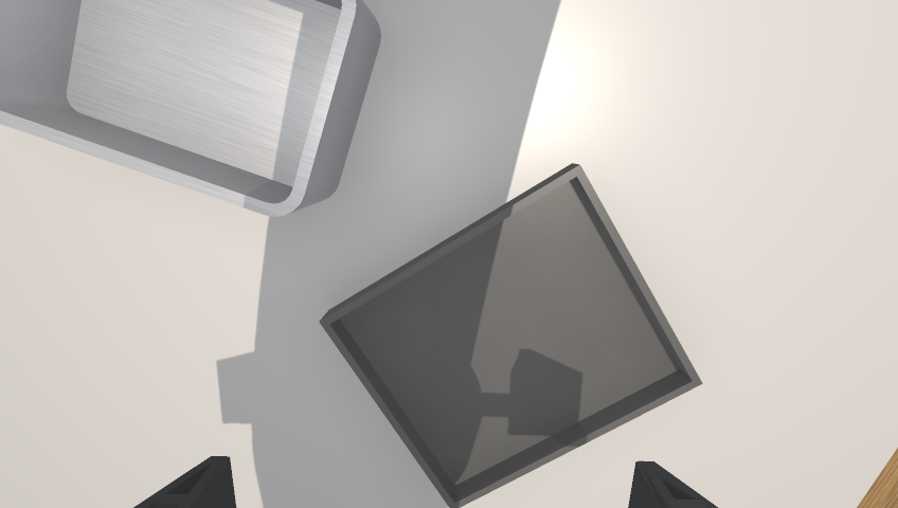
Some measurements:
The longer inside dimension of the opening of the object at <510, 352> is 14 cm.
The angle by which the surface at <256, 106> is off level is 0°.
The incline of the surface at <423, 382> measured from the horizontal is 0°.
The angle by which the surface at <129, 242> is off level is 0°.
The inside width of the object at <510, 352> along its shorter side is 12 cm.
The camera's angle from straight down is 13°.
